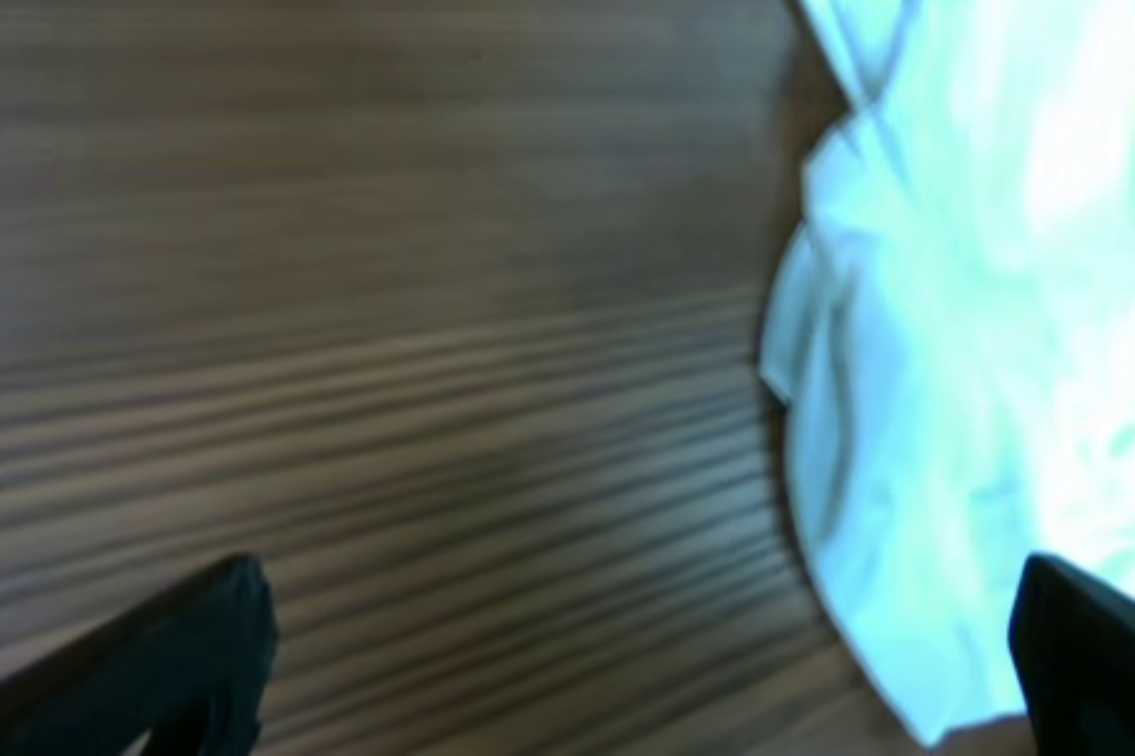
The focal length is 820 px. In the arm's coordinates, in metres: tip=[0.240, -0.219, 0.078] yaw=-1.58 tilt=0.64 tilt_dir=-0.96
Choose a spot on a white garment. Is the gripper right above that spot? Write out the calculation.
White garment: at (962, 365)
Spot straight below the gripper: (418, 422)
Gap right in the picture ≈ 0.168 m
Gap up in the picture ≈ 0.001 m
Picture right, in the arm's axes = (cos(yaw), sin(yaw)) = (cos(-1.58), sin(-1.58)) = (-0.009, -1.000)
Picture up, in the arm's axes = (-sin(yaw), cos(yaw)) = (1.000, -0.009)
Move = gap right × picture right + gap up × picture up = 0.168 × (-0.009, -1.000) + 0.001 × (1.000, -0.009) = (-0.001, -0.168) m
New position = tip + move = (0.240, -0.219) + (-0.001, -0.168) = (0.239, -0.387) m
Length of the move = √((-0.001)² + (-0.168)²) = 0.168 m
Lined up (within 0.02 m)? 0.168 ≥ 0.02, so no
